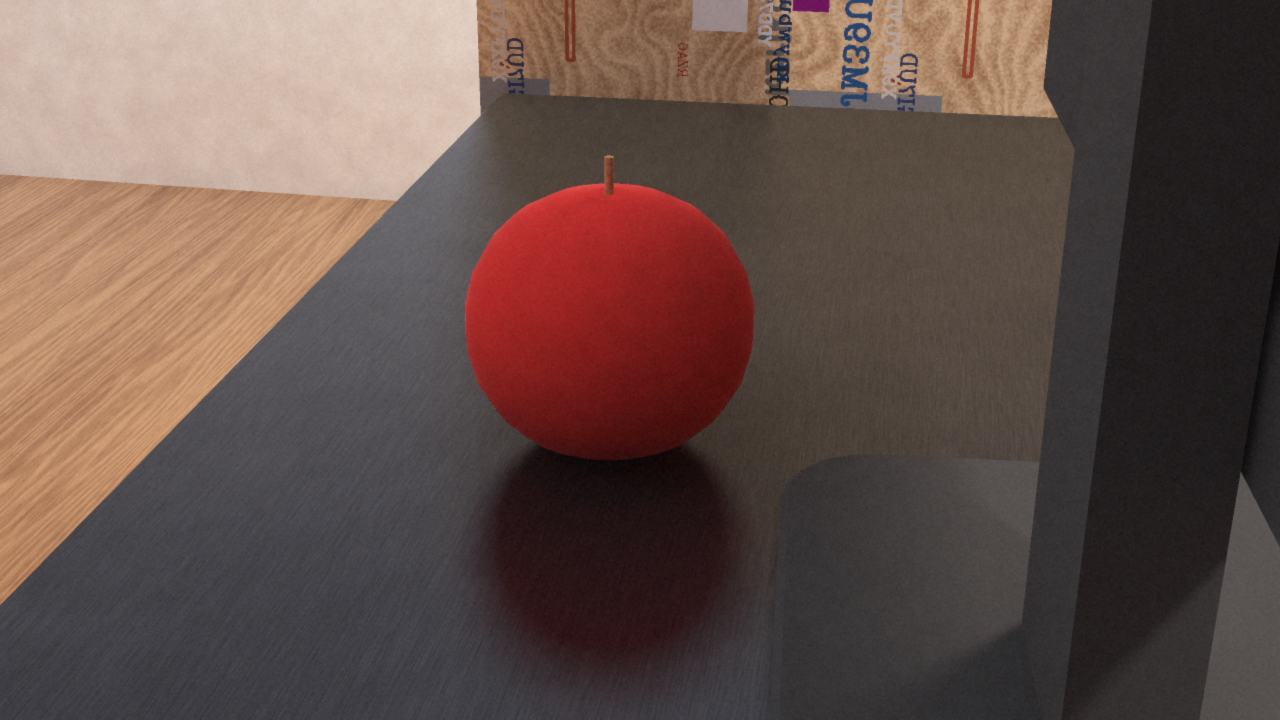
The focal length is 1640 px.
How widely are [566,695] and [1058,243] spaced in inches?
13.64

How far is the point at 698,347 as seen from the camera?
1.386ft

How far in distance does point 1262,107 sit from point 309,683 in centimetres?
22.6

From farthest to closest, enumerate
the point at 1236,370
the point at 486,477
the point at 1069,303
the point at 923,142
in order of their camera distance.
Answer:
the point at 923,142
the point at 486,477
the point at 1069,303
the point at 1236,370

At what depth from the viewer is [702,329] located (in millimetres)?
423

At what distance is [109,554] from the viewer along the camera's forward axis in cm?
40.8

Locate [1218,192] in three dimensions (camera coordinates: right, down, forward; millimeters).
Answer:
(94, -27, 265)

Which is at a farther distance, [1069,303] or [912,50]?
[912,50]

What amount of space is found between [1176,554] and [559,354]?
0.573 feet

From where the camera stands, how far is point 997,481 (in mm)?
425

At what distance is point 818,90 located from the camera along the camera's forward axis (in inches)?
32.04

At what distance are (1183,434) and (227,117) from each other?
3.341m

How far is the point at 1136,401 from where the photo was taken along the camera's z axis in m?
0.281

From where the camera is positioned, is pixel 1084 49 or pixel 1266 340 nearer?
pixel 1266 340

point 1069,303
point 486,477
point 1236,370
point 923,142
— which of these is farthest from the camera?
point 923,142

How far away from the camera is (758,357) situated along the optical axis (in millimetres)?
525

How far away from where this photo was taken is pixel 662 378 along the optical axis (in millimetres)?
420

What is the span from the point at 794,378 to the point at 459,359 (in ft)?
0.349

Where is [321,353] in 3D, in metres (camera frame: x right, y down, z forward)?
(-0.102, -0.002, 0.526)

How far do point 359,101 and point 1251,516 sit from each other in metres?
3.100

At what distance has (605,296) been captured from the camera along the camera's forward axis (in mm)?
415

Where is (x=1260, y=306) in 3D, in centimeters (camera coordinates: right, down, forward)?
(10.3, -0.9, 27.2)
